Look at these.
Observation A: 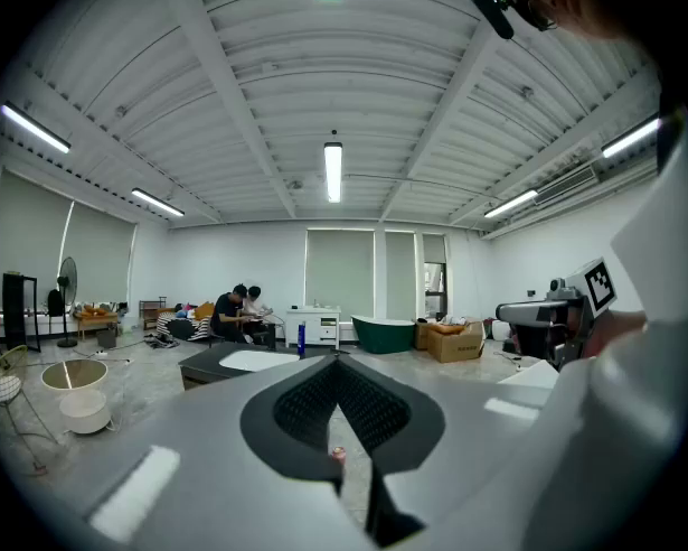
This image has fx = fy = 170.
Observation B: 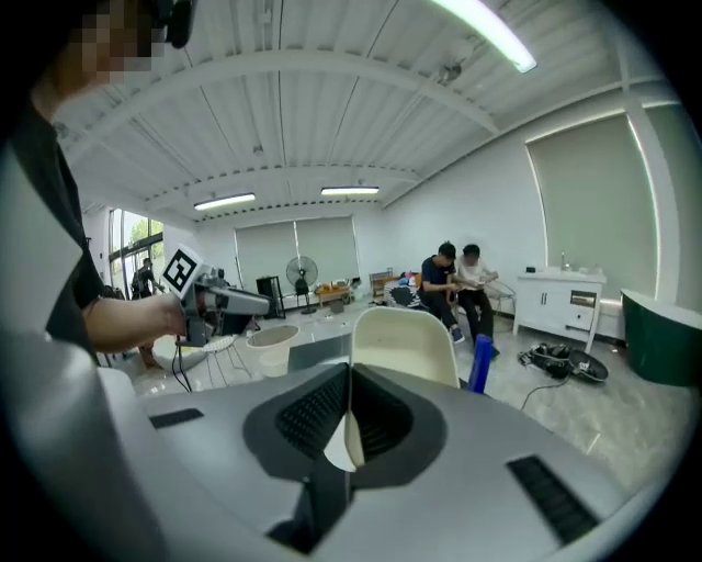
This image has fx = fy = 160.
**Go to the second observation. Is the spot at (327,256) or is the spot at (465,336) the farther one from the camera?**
spot at (327,256)

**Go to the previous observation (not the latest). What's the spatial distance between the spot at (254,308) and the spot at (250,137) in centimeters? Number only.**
259

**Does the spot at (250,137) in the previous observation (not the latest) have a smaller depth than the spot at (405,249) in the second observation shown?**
yes

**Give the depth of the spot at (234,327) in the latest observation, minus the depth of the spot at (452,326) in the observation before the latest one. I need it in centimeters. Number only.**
-224

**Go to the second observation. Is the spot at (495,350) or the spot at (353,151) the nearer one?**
spot at (495,350)

